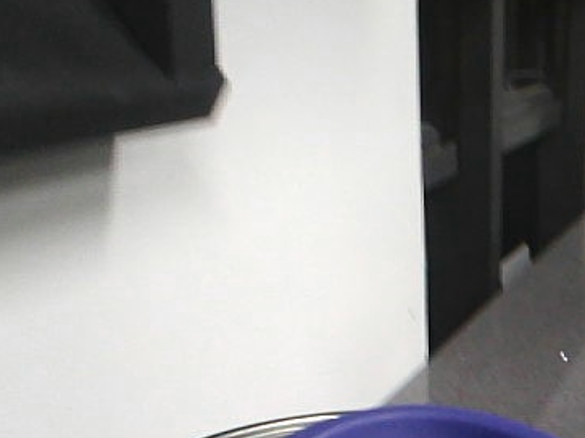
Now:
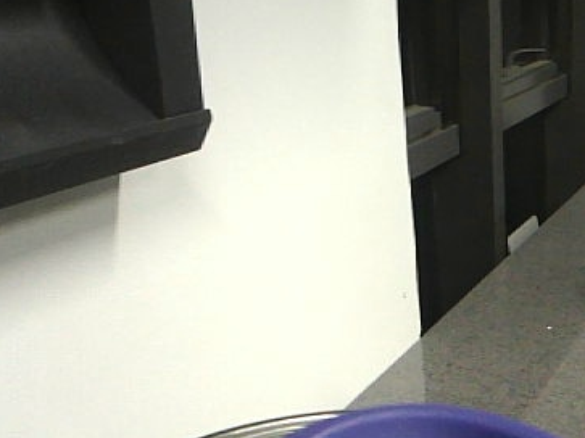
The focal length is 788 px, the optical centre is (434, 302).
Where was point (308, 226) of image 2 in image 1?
[317, 228]
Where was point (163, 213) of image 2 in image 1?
[161, 198]
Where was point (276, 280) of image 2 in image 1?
[280, 286]
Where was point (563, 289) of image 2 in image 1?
[574, 315]
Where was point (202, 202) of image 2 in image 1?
[205, 190]
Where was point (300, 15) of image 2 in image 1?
out of view
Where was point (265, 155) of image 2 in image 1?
[277, 144]
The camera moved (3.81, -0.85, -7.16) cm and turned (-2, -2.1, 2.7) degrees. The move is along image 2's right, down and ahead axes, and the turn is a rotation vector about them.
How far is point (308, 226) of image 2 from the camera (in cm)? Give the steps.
In image 1: (317, 228)
Lens distortion: small
Without the rotation = (317, 228) rotated by (2, 2.1, -2.7) degrees = (342, 206)
Parallax in x = 342 - 308 = 34 px
Pixels from centre = 342 - 434 = -92 px
Depth = (focal length * move right - pixels from centre * move ahead) / parallax = (788 * 3.81 - (-92) * (-7.16)) / 34 = (3002.28 - 658.72) / 34 = 2343.56 / 34 = 68.9 cm
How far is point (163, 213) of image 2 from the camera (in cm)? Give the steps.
In image 1: (161, 198)
Lens distortion: small
Without the rotation = (161, 198) rotated by (2, 2.1, -2.7) degrees = (187, 184)
Parallax in y = 184 - 213 = -29 px
Pixels from centre = 184 - 302 = -118 px
Depth = (focal length * move down - pixels from centre * move ahead) / parallax = (788 * (-0.85) - (-118) * (-7.16)) / (-29) = (-669.8 - 844.88) / (-29) = -1514.68 / (-29) = 52.2 cm
